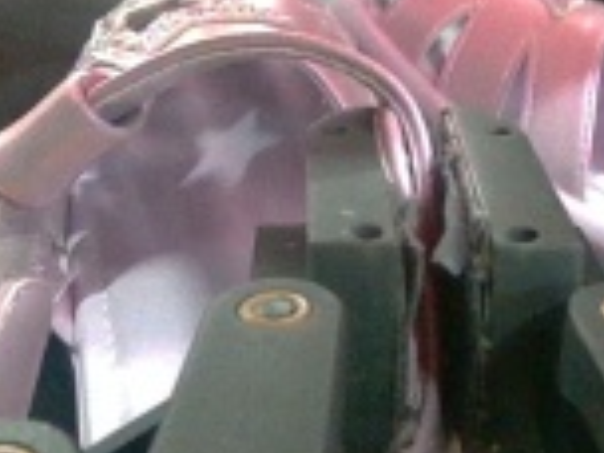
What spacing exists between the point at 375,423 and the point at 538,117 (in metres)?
0.12

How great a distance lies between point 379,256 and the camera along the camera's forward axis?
0.09 meters

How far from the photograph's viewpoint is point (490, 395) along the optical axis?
0.09 m

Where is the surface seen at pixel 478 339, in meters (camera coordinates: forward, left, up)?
(0.084, -0.018, -0.011)

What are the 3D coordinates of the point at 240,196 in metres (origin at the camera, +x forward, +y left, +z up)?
(0.142, 0.010, 0.005)

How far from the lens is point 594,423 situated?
69 millimetres

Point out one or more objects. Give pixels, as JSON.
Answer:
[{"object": "pink sandal", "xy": [168, 212]}]

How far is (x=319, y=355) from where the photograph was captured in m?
0.07

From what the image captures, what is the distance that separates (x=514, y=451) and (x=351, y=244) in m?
0.03

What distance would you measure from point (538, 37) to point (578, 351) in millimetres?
126

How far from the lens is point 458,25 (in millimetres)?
188

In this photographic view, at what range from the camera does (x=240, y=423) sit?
63 millimetres

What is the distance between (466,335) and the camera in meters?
0.09

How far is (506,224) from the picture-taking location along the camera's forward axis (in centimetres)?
8.7
